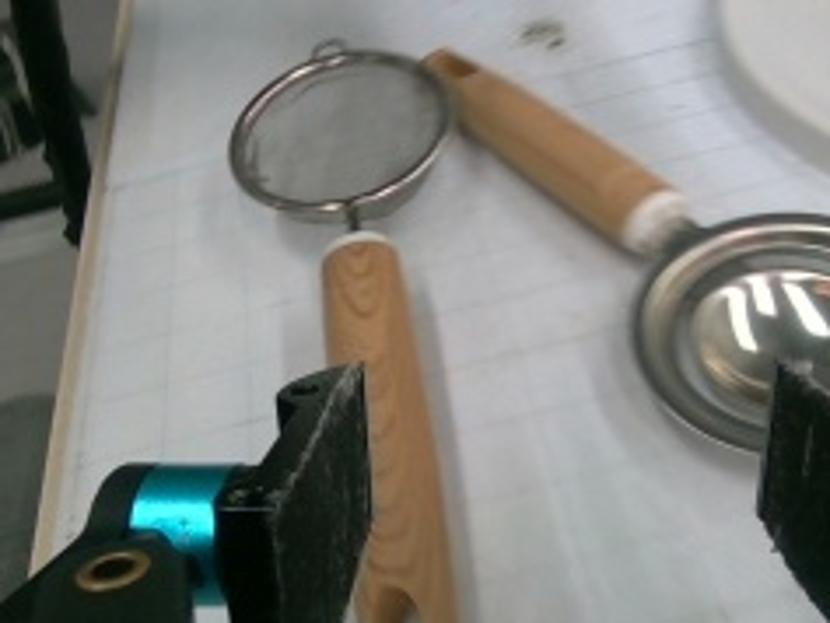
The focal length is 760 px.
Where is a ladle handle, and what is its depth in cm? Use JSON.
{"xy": [600, 183], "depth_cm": 20.4}
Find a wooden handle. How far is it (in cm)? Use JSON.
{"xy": [404, 586], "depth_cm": 14.5}
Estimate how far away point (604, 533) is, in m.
0.165
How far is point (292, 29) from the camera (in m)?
0.320
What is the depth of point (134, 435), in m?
0.200
